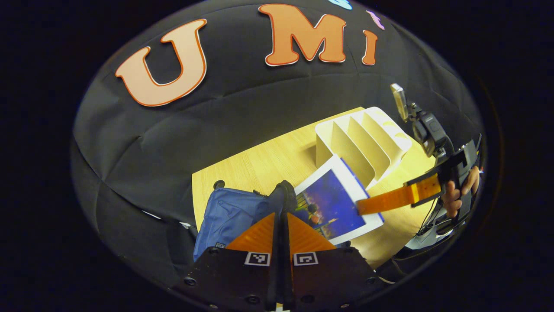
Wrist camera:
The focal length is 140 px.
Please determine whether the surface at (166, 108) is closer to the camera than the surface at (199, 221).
Yes.
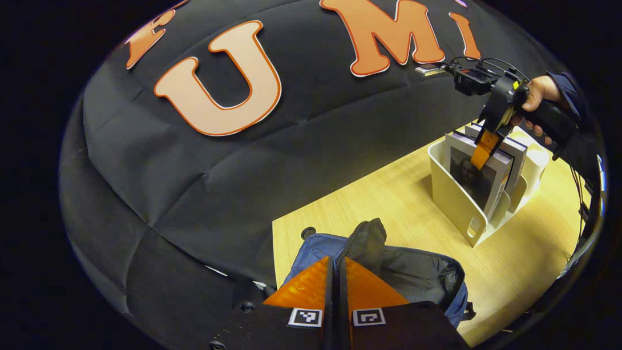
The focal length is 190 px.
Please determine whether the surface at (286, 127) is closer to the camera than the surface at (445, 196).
No.
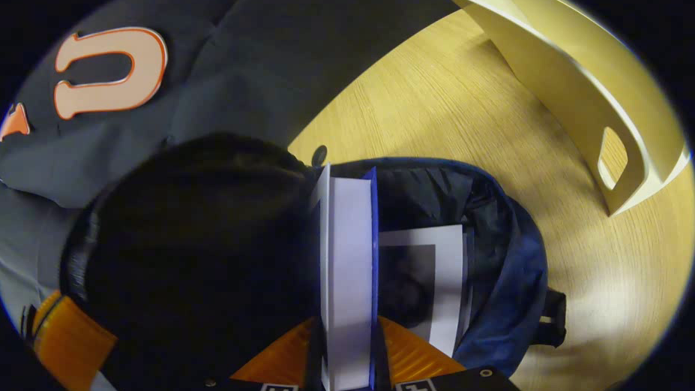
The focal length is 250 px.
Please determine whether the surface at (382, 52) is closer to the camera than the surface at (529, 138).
No.
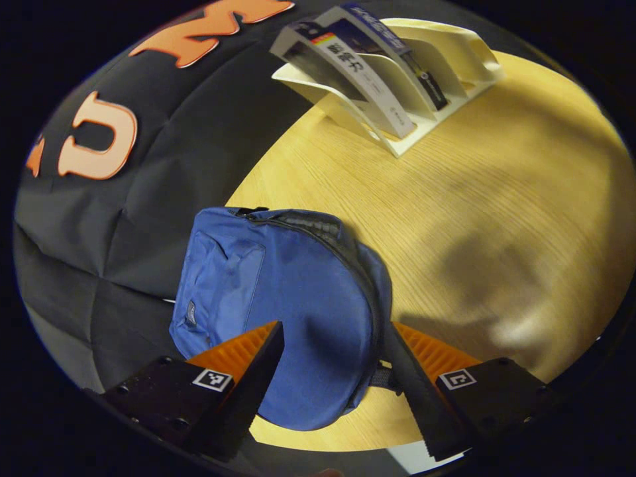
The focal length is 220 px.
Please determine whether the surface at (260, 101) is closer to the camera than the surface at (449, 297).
No.
